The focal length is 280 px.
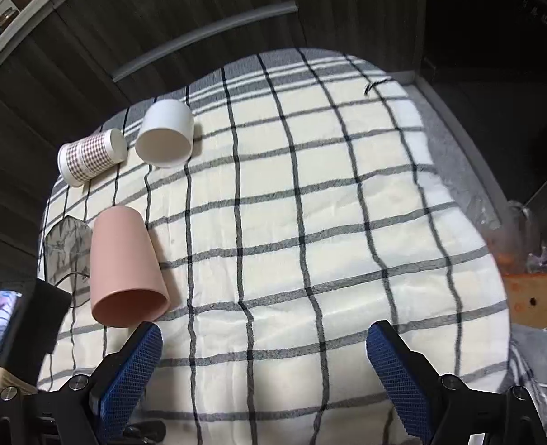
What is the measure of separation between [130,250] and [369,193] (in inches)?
8.73

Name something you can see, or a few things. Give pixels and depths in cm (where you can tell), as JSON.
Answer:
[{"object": "cloth", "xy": [328, 254], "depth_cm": 23.4}, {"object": "white cup", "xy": [165, 132], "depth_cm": 27.6}, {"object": "orange box", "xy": [531, 304]}, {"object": "patterned paper cup", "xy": [91, 157], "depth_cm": 32.0}]

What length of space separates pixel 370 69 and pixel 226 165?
9.43 inches

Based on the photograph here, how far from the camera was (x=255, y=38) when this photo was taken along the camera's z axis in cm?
69.7

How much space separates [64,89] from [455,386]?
3.459 feet

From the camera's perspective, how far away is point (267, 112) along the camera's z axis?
0.328 m

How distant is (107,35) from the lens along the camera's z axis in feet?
1.815

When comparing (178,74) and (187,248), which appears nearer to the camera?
(187,248)

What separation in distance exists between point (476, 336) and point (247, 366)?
0.196 meters

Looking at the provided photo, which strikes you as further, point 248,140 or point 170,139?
point 248,140

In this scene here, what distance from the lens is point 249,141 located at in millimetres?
311

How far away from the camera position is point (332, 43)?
2.436ft

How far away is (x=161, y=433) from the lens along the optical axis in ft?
0.497

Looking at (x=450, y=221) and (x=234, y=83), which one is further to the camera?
(x=234, y=83)

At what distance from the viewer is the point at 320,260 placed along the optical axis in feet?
0.764

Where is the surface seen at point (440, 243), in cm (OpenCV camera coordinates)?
(14.5, 1.5, 21.2)

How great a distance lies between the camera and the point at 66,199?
0.373 m

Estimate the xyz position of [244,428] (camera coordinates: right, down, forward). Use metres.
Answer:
(-0.023, 0.167, 0.182)
